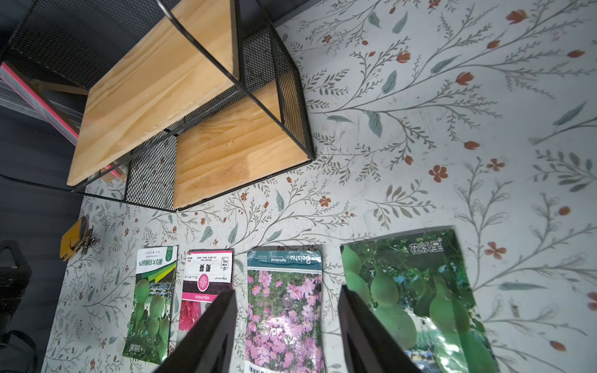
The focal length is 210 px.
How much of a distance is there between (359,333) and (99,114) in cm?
37.1

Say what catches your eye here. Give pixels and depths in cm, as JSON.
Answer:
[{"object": "pink-flower bag", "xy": [284, 323], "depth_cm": 26.2}]

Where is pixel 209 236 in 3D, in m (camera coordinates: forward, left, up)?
(0.363, 0.138, -0.086)

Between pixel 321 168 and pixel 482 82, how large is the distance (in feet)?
0.641

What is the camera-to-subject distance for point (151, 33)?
0.262 m

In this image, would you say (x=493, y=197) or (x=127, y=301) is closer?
(x=493, y=197)

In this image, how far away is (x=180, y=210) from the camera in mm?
415

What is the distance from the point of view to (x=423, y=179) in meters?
0.230

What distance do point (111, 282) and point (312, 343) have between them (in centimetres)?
49.4

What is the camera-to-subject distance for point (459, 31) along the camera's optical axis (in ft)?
0.810

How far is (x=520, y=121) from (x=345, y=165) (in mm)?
170

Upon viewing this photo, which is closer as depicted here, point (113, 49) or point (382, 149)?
point (382, 149)

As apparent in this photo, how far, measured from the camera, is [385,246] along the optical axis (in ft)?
0.755

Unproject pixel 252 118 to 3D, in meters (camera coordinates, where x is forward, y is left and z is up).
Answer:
(0.358, 0.063, 0.103)

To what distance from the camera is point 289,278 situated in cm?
27.1

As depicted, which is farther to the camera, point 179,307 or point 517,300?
point 179,307

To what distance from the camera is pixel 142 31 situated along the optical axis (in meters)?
0.467

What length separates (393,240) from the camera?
22.7cm
